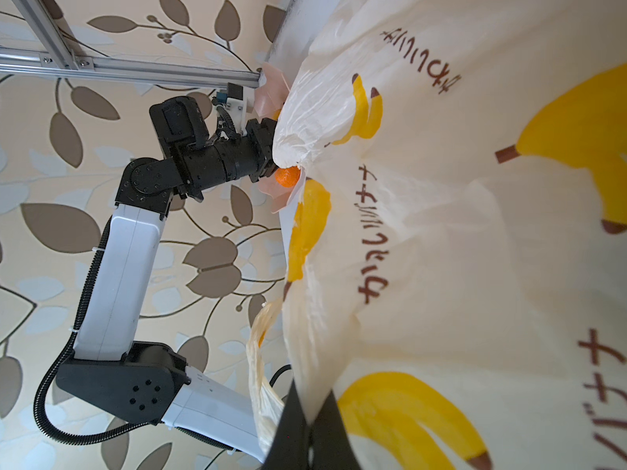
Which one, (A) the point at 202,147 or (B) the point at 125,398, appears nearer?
(B) the point at 125,398

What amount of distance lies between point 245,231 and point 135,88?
17.88 inches

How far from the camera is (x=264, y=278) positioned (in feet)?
2.634

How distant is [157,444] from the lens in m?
0.663

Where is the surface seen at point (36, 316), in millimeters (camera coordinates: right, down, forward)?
(-609, 167, 562)

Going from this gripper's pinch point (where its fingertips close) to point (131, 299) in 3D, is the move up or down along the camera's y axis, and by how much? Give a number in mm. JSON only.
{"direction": "down", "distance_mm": 28}

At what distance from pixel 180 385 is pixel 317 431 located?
13.74 inches

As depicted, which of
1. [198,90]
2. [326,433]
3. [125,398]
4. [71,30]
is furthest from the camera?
[198,90]

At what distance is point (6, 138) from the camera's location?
0.557m

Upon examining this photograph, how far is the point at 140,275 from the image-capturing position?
33.7cm

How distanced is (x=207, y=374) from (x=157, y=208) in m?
0.543

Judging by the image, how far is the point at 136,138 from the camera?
0.670 metres

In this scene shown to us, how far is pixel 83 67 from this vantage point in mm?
597

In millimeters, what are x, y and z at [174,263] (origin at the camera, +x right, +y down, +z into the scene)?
(-370, 70, 690)

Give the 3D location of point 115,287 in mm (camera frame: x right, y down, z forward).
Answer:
(-249, 61, 323)

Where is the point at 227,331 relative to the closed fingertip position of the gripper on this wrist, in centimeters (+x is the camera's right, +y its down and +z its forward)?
(-24.4, 20.6, 64.9)

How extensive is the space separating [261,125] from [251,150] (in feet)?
0.164

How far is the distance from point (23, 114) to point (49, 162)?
0.107 meters

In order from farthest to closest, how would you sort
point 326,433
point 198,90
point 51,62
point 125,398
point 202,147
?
point 198,90 > point 51,62 > point 202,147 > point 125,398 > point 326,433

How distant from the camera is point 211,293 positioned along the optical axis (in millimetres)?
730

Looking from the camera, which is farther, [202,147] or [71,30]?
[71,30]

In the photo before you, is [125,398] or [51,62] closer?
[125,398]

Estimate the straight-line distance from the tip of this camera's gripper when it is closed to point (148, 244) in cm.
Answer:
32.6

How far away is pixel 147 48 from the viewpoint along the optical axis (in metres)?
0.606

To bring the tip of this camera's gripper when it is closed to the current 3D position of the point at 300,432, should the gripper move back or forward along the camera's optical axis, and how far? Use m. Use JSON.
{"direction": "back", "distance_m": 0.027}

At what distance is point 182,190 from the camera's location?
0.370m

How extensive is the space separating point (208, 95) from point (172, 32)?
0.193 meters
